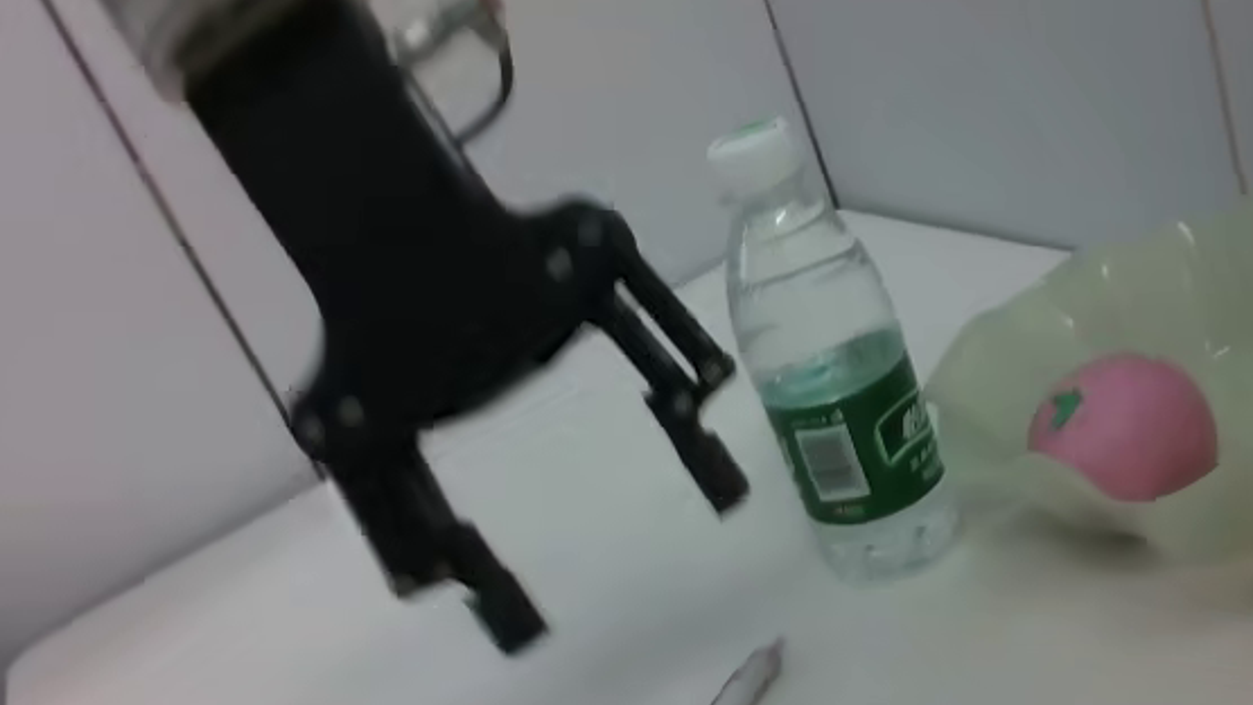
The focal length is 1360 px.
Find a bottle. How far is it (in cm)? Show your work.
Position in the image: (816, 324)
Endpoints: (734, 133), (916, 569)
Size in the image = √((916 - 734)² + (569 - 133)²) = 472 px
Real size ≈ 18.1 cm
Distance from the camera = focal length · real size / size in the image = 1360 · 18.1 / 472 = 52.2 cm
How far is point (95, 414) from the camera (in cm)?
80.6
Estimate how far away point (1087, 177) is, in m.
0.707
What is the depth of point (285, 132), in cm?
33.9
